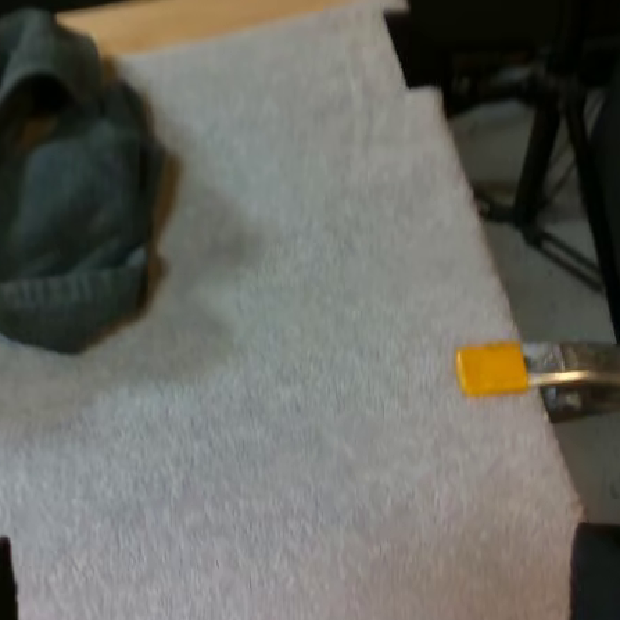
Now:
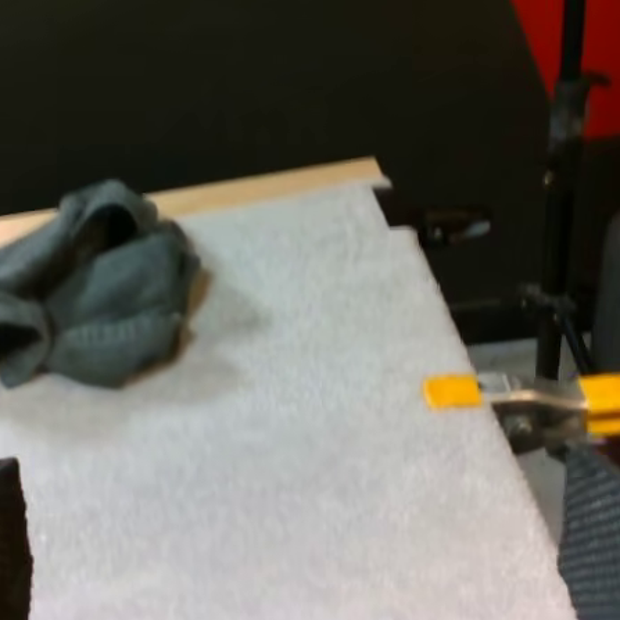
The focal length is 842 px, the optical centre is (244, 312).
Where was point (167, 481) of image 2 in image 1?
[149, 500]
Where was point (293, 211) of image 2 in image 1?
[280, 53]
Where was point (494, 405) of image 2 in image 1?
[542, 388]
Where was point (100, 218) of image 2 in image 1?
[24, 88]
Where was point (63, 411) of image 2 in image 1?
[9, 387]
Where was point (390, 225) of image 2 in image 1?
[408, 84]
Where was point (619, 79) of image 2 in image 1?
out of view
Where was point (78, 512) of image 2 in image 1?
[44, 544]
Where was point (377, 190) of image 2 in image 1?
[390, 18]
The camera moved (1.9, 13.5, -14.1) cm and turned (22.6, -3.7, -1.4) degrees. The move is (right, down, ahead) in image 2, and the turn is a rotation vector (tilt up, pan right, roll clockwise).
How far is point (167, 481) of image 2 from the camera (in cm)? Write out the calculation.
Same point in image 1: (149, 500)
Lens distortion: small
With the camera's turn undone = (149, 500) rotated by (-22.6, 3.7, 1.4) degrees = (182, 901)
Disparity in y = 901 - 481 = 420 px
Pixels from centre = 901 - 312 = 589 px
Depth = (focal length × move down - pixels from centre × move ahead) / disparity = (842 × 13.5 - 589 × (-14.1)) / 420 = (11367 - (-8304.9)) / 420 = 19671.9 / 420 = 46.8 cm
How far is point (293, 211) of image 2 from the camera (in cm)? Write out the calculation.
Same point in image 1: (280, 53)
Lens distortion: small
With the camera's turn undone = (280, 53) rotated by (-22.6, 3.7, 1.4) degrees = (335, 394)
Disparity in y = 394 - 211 = 183 px
Pixels from centre = 394 - 312 = 82 px
Depth = (focal length × move down - pixels from centre × move ahead) / disparity = (842 × 13.5 - 82 × (-14.1)) / 183 = (11367 - (-1156.2)) / 183 = 12523.2 / 183 = 68.4 cm
